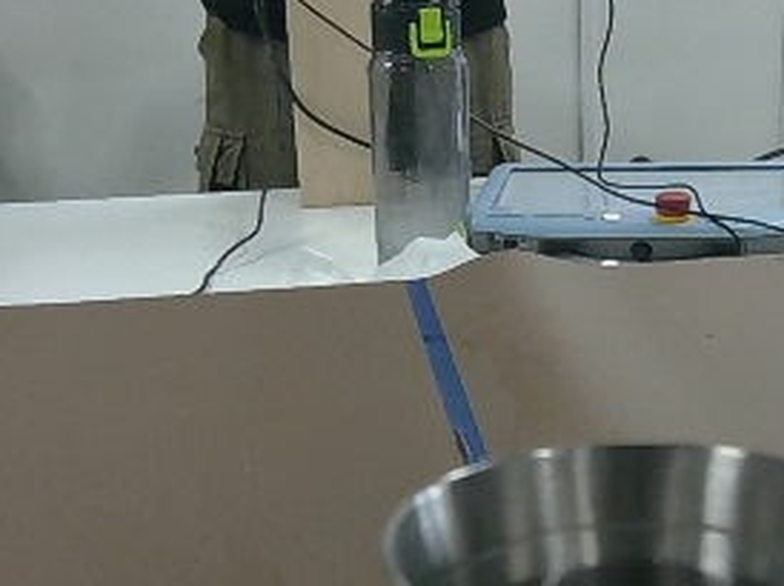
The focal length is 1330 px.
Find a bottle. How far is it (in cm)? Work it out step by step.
Location: (419, 67)
Edge pixels: (374, 119), (468, 115)
Apparent size = sqrt((468 - 374)^2 + (119 - 115)^2) = 94 px
Actual size: about 6.5 cm
Distance from the camera = focal length * actual size / apparent size = 1330 * 6.5 / 94 = 92.0 cm
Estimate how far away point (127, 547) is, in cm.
41.4
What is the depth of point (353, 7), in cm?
123.4
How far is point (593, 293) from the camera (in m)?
0.652
